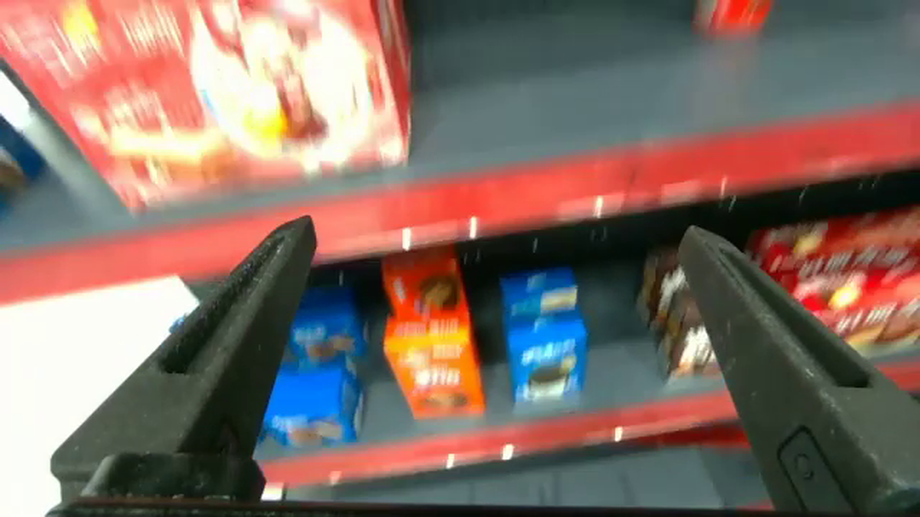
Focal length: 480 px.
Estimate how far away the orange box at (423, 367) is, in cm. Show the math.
Physical size ≈ 10.3 cm
Edges: (393, 370), (477, 363)
Size in pixels = √((477 − 393)² + (370 − 363)²) = 84 px
Distance from the camera = focal length × physical size ÷ size in pixels = 480 × 10.3 ÷ 84 = 58.9 cm
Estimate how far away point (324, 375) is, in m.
0.628
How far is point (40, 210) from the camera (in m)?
0.400
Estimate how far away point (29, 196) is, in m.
0.422
